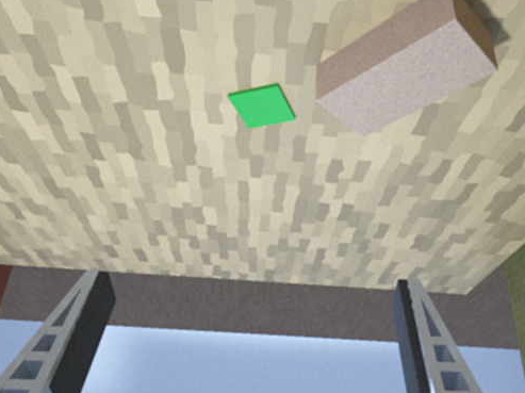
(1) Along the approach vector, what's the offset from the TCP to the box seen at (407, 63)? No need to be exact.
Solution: 285 millimeters
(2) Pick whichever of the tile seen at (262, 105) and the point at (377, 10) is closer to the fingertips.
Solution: The point at (377, 10)
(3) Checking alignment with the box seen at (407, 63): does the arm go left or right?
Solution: Right
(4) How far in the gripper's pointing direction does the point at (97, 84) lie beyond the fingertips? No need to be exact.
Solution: 359 millimeters
